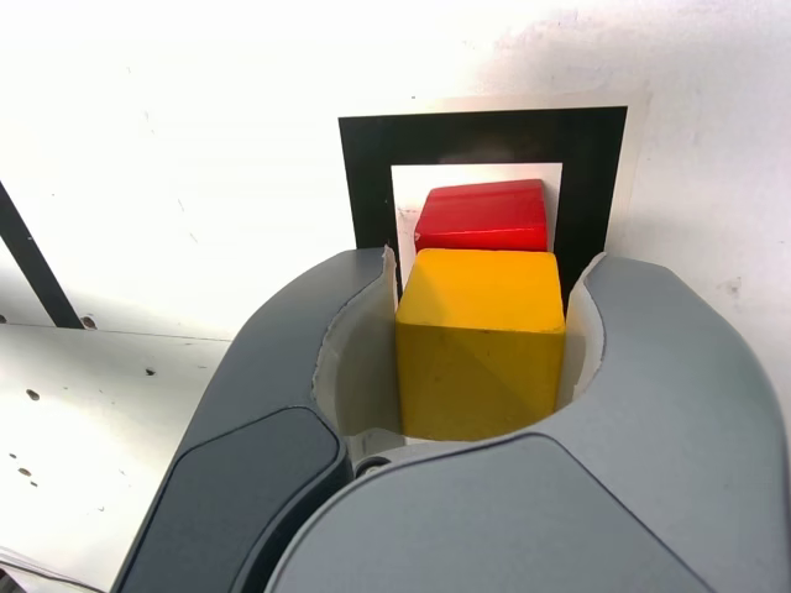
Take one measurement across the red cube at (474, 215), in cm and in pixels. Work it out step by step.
True span: about 4.1 cm
Edges: (419, 215), (546, 215)
Span in the image = 546 - 419 = 127 px
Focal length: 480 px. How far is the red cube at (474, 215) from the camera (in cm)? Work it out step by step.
Distance from the camera = focal length * true span / span in the image = 480 * 4.1 / 127 = 15.5 cm
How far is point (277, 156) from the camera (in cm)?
18.8
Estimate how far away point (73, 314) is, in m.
0.267
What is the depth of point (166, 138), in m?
0.194
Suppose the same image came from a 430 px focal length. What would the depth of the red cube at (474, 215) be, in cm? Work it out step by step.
Distance from the camera = focal length * true span / span in the image = 430 * 4.1 / 127 = 13.9 cm
